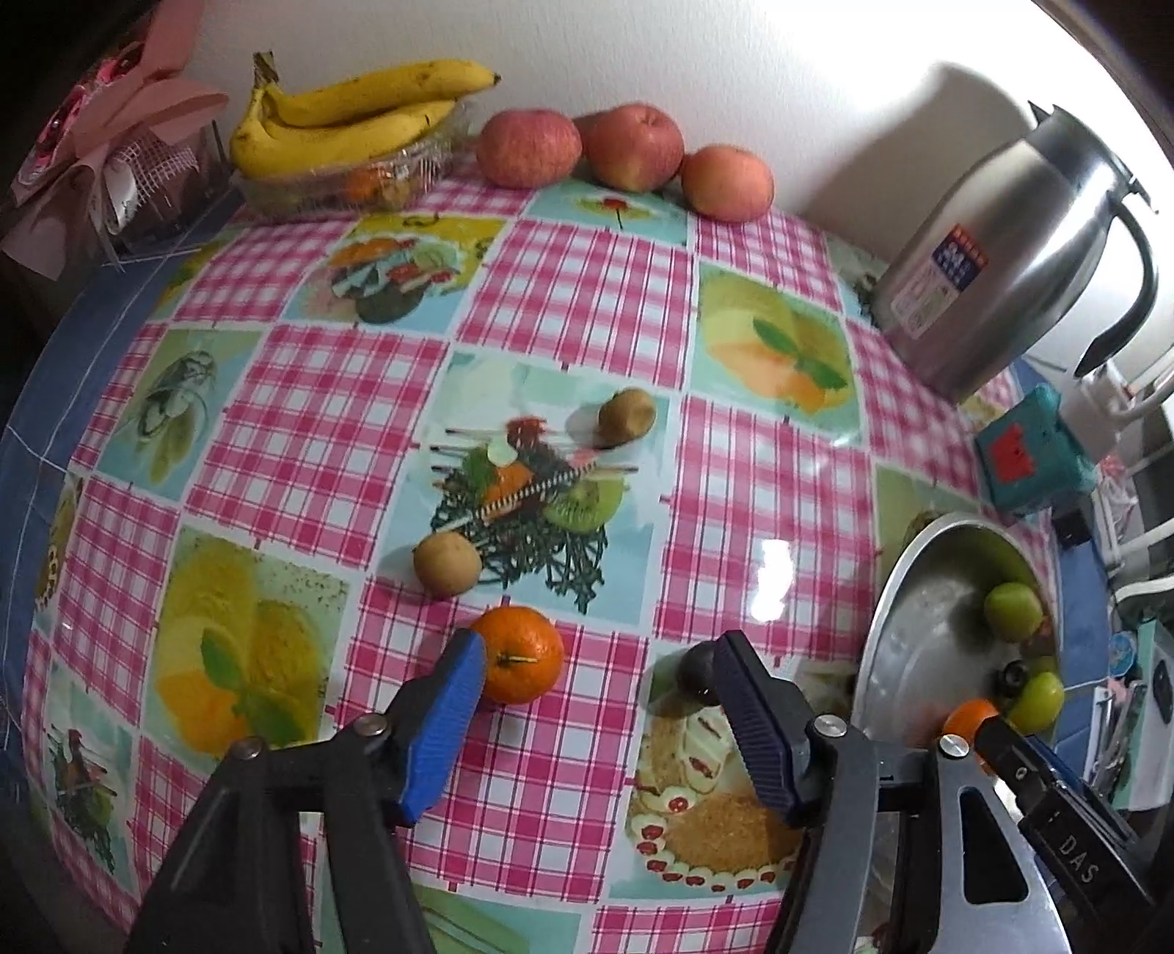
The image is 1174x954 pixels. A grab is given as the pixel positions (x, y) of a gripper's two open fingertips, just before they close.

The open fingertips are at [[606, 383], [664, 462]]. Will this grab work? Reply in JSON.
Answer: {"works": true}

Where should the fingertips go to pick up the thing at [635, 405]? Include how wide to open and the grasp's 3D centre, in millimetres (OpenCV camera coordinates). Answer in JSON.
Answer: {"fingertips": [[578, 407], [668, 443]], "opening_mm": 47, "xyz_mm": [14, -44, 214]}

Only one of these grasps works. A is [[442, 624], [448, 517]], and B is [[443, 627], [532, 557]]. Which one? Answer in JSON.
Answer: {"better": "A", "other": "slips"}

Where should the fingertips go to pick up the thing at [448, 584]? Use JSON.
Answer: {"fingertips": [[408, 604], [495, 534]]}

